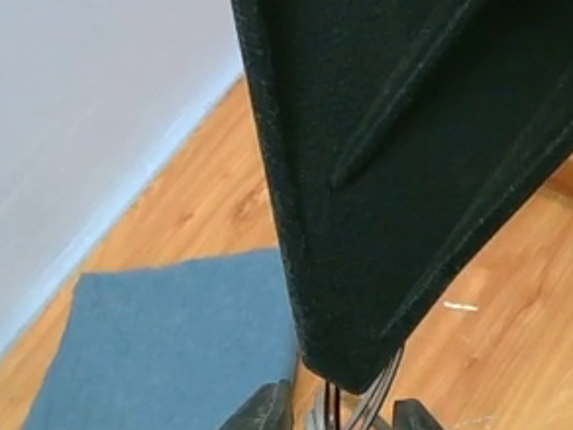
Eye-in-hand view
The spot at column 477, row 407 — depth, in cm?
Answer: That's 46.9 centimetres.
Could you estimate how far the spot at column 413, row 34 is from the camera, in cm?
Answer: Maybe 11.1 centimetres.
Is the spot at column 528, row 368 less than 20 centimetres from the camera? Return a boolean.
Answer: False
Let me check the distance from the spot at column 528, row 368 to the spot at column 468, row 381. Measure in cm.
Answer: Around 4.0 centimetres.
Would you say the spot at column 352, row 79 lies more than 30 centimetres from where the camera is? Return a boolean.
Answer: False
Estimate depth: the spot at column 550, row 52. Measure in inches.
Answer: Somewhere near 4.4 inches.
